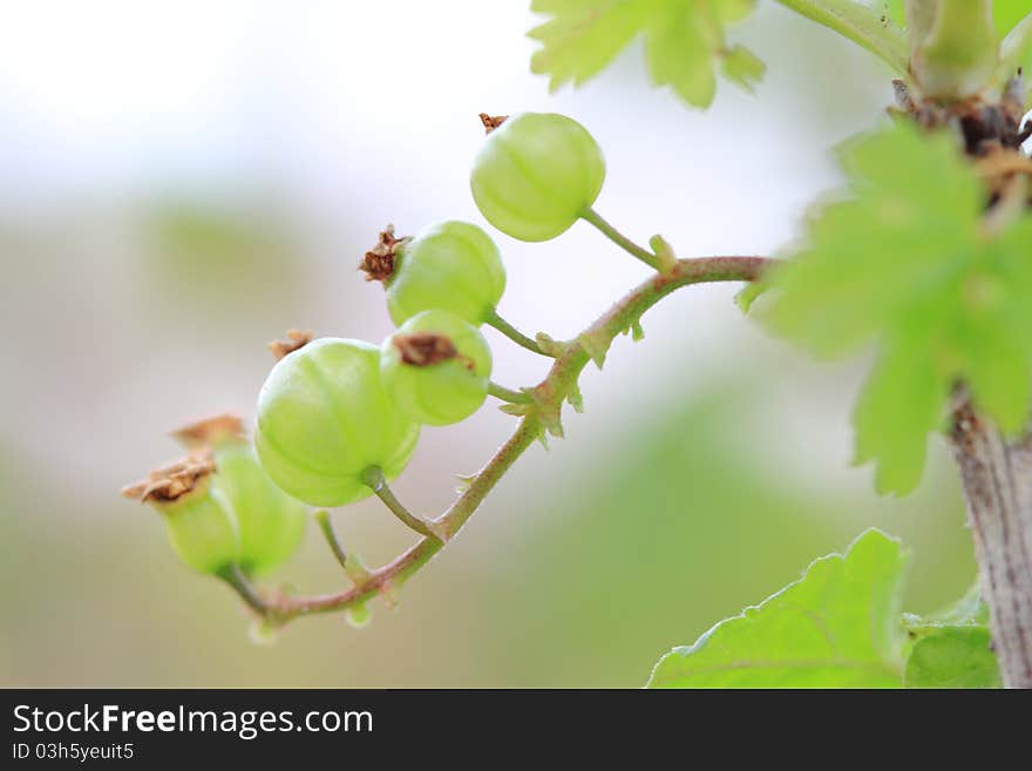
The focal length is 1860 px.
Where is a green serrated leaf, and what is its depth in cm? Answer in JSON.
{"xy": [808, 629], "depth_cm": 9.4}
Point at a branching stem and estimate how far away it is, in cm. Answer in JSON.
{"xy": [520, 435], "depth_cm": 8.3}
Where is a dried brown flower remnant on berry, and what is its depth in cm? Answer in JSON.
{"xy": [172, 479], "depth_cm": 9.3}
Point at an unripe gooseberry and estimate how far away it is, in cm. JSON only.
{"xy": [330, 423], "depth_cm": 8.5}
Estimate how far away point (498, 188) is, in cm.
8.6
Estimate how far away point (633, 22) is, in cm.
8.0
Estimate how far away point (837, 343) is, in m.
0.07
